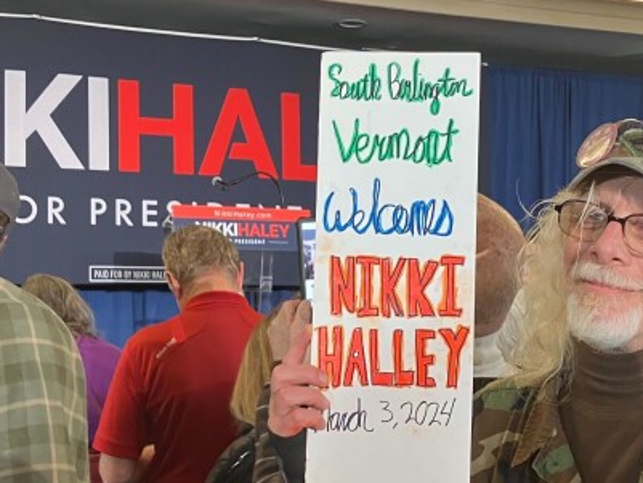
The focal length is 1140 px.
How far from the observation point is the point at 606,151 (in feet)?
4.49

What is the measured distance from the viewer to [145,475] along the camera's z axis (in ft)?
8.88

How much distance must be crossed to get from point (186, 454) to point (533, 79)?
4.97 m

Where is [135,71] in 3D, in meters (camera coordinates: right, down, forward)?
(-0.92, -0.85, 5.92)

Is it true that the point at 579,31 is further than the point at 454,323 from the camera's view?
Yes

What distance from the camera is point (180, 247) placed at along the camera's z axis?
110 inches

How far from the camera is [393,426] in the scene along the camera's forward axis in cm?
121

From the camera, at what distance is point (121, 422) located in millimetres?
2682

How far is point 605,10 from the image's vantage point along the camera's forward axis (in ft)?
20.4

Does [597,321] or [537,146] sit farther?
[537,146]

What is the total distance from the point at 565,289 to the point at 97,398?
2224 millimetres

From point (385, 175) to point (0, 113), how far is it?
4.72 metres

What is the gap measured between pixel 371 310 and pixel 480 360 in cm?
53

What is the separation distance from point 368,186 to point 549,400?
0.37m

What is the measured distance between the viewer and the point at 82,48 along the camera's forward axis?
5823 mm

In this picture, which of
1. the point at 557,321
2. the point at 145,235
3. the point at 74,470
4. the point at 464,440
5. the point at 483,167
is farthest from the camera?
the point at 483,167

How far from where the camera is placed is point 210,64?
6045mm

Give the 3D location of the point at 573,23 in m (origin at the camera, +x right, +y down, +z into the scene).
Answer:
(1.38, -1.20, 6.20)

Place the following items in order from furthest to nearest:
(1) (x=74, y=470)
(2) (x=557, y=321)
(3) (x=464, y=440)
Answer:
1. (1) (x=74, y=470)
2. (2) (x=557, y=321)
3. (3) (x=464, y=440)

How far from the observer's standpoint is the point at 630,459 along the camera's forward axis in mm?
1265

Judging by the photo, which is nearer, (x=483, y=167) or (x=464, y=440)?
(x=464, y=440)

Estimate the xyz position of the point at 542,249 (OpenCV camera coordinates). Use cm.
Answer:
(29, 1, 149)

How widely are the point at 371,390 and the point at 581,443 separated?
29 centimetres
